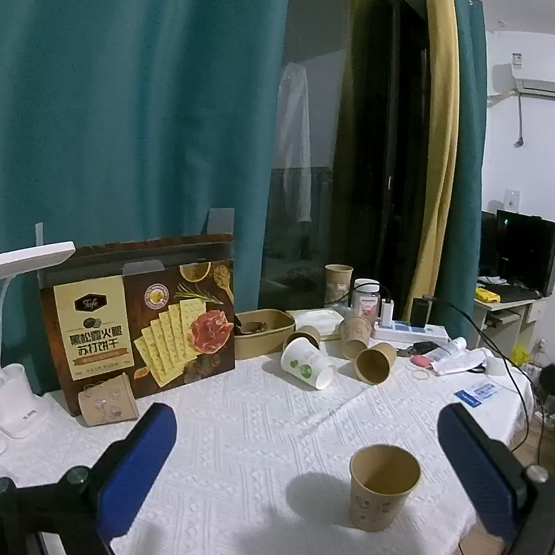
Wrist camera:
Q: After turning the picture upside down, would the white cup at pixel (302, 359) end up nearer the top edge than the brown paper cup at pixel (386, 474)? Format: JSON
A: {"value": "no"}
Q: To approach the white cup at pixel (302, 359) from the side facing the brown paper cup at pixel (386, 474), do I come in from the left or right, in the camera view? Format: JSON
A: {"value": "right"}
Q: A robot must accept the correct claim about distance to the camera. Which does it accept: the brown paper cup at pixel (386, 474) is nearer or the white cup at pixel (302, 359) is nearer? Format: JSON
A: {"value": "the brown paper cup is nearer"}
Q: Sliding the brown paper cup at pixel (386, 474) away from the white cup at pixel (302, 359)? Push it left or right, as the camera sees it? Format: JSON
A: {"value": "right"}
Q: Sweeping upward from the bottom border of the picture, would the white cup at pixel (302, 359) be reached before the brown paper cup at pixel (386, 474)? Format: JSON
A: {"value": "no"}
